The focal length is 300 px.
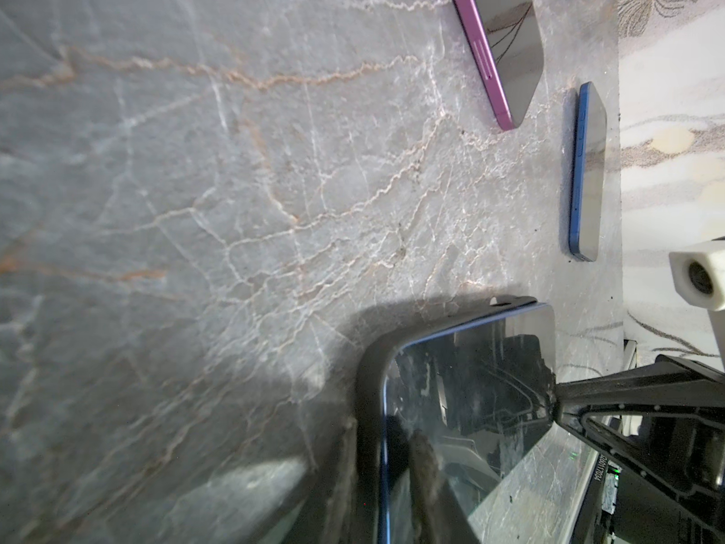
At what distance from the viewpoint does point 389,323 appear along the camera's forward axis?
0.111 m

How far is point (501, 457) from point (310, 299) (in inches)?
4.55

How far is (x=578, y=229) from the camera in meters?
0.253

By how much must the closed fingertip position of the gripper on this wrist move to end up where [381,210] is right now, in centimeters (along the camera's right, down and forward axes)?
(0.4, -7.0, 1.3)

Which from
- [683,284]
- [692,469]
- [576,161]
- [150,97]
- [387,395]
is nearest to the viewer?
[150,97]

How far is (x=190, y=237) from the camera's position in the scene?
6.9cm

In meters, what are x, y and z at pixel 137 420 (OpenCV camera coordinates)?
(-0.045, 0.028, 0.064)

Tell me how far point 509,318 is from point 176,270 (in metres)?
0.136

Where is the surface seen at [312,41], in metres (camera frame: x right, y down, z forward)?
(-0.014, -0.062, 0.088)

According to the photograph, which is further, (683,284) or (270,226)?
(683,284)

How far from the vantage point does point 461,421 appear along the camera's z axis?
0.116 meters

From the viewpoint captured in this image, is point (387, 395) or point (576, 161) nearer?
point (387, 395)

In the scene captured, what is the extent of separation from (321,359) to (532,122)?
0.203 metres

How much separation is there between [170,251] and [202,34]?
0.152ft

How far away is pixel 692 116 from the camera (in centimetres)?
42.1

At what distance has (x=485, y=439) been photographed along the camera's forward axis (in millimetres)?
126

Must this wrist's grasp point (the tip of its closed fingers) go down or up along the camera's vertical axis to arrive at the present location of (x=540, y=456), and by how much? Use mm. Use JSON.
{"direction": "down", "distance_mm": 77}

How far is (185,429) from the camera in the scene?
0.228ft

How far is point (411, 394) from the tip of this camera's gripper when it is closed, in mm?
18

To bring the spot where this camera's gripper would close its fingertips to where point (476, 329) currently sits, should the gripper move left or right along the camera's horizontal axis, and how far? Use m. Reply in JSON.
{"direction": "right", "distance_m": 0.044}

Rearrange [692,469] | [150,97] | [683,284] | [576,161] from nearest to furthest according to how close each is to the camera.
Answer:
1. [150,97]
2. [692,469]
3. [683,284]
4. [576,161]

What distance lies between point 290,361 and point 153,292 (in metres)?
0.037

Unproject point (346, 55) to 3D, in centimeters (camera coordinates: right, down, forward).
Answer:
(-0.5, -6.4, 9.6)

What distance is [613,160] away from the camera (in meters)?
0.386

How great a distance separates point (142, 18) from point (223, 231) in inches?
1.64

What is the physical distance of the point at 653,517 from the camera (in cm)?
28.2

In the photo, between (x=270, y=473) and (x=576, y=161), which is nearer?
(x=270, y=473)
